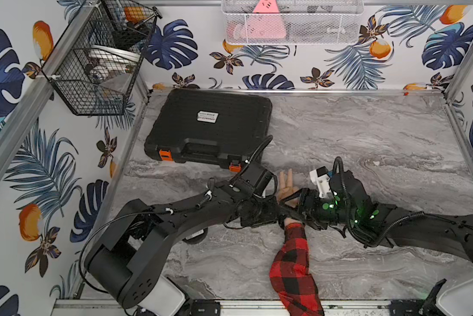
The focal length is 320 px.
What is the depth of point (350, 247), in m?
0.872
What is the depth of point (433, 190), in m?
0.980
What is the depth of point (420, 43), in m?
1.110
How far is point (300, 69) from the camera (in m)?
1.213
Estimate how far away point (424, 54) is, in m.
1.145
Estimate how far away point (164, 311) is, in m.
0.611
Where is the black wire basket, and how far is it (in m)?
(99, 57), 0.807 m
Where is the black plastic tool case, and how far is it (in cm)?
(220, 126), 106.7 cm
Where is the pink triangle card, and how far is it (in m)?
(265, 22), 0.928 m
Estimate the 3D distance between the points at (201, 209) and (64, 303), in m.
0.554
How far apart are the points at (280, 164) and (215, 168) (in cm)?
20.8
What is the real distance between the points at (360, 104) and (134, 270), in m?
0.963
